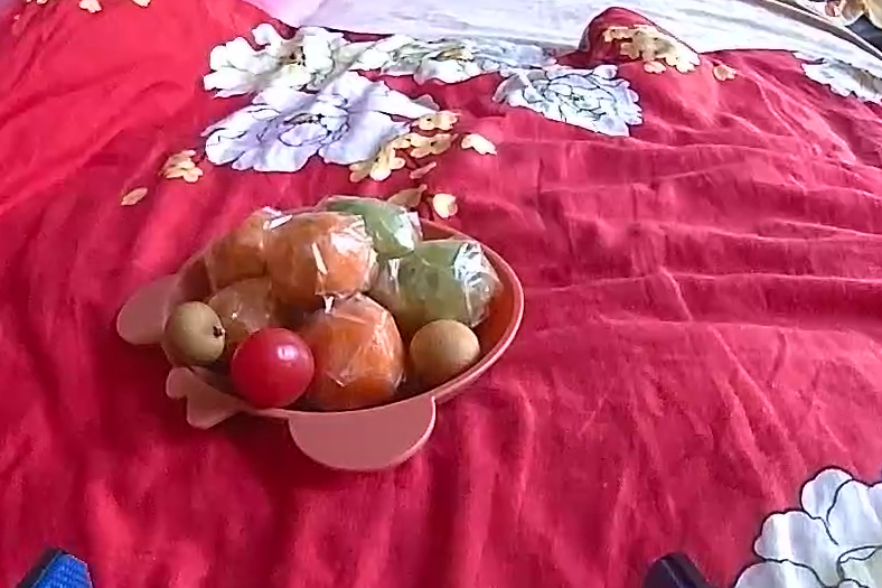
Along the camera's axes, how far is it from the small red fruit at (270, 366) to the green fruit at (394, 230) in each of left/right, up/down and forward/back?
A) 0.044 metres left, 0.058 metres up, 0.060 metres forward B) 0.044 metres right, 0.058 metres down, 0.060 metres forward C) 0.044 metres right, 0.058 metres up, 0.060 metres forward D) 0.044 metres left, 0.058 metres down, 0.060 metres forward
Answer: C
Suppose the fingers open to 0.042 metres. Is the small red fruit at (270, 366) too wide to slip between them?
A) No B) Yes
Answer: A
Which vertical direction in the frame gets the green fruit at (394, 230) over to the pink bowl at (382, 437)?
A) down B) up
Answer: A
